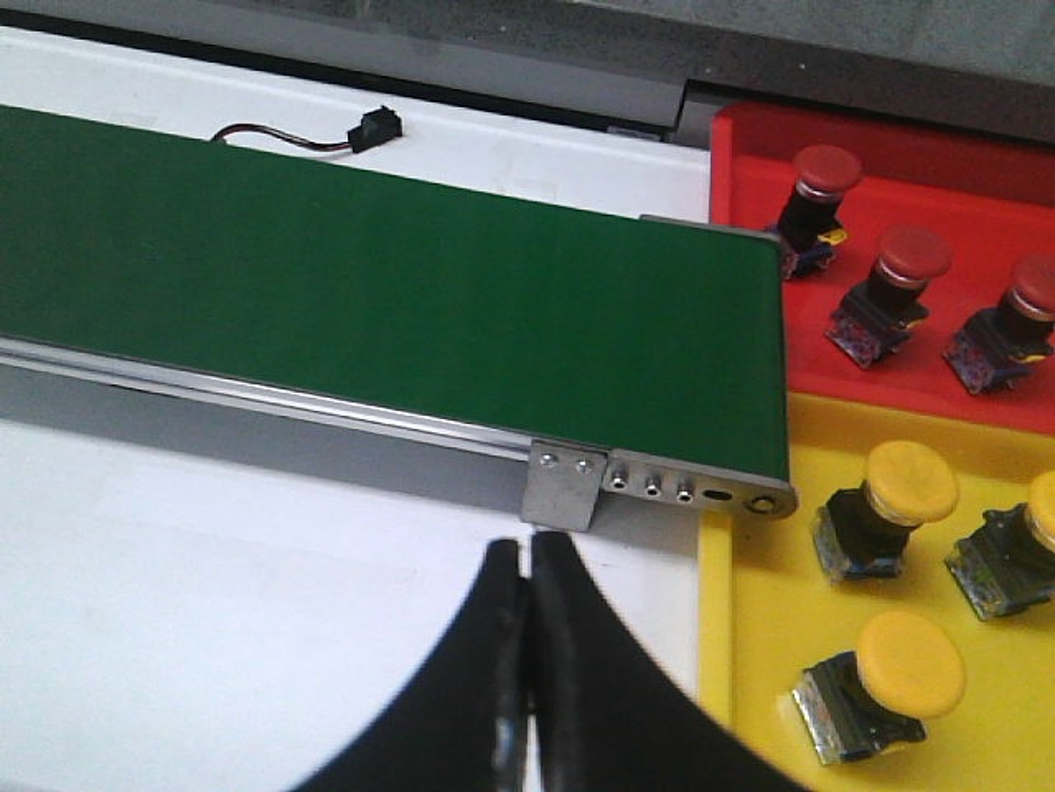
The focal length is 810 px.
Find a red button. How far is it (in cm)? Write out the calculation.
Pixel: (829, 169)
Endpoints: (797, 169), (861, 169)
Span in the image = 861 − 797 = 64 px
Actual span ≈ 3.5 cm
Distance from the camera = focal length × actual span / span in the image = 810 × 3.5 / 64 = 44.3 cm
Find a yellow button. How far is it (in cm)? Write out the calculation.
Pixel: (910, 667)
Endpoints: (875, 700), (943, 632)
Span in the image = √((943 − 875)² + (700 − 632)²) = 96 px
Actual span ≈ 3.6 cm
Distance from the camera = focal length × actual span / span in the image = 810 × 3.6 / 96 = 30.4 cm
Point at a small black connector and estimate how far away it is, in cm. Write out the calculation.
Pixel: (383, 124)
Endpoints: (347, 139), (399, 118)
Span in the image = √((399 − 347)² + (139 − 118)²) = 56 px
Actual span ≈ 3.9 cm
Distance from the camera = focal length × actual span / span in the image = 810 × 3.9 / 56 = 56.4 cm
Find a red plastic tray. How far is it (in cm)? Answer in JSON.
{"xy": [983, 193], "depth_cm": 57.8}
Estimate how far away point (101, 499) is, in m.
0.387
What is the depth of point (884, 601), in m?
0.384
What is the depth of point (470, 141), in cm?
57.7
